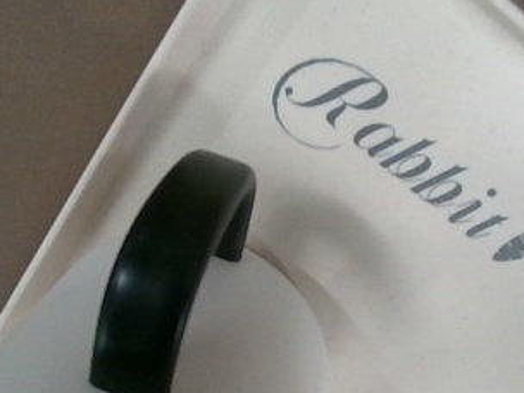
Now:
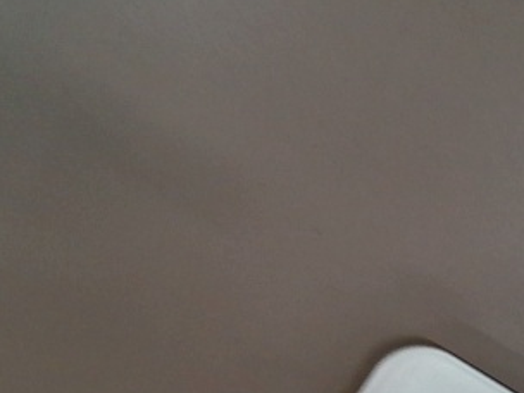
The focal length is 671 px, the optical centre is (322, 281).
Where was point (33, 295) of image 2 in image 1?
out of view
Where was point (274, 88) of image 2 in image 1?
out of view
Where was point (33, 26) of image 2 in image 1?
out of view
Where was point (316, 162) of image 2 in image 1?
out of view
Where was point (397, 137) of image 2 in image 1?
out of view
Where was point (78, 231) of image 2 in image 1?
out of view
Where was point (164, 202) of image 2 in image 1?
out of view
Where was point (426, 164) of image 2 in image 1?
out of view
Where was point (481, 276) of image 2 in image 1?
out of view
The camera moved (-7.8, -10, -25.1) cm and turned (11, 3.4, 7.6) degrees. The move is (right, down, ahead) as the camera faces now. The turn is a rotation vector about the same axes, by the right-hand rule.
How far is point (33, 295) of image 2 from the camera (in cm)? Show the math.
In image 1: out of view, so can't triangulate
Depth by eye ≈ 44.2 cm
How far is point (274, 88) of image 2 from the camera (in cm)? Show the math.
In image 1: out of view, so can't triangulate
Depth by eye ≈ 40.0 cm
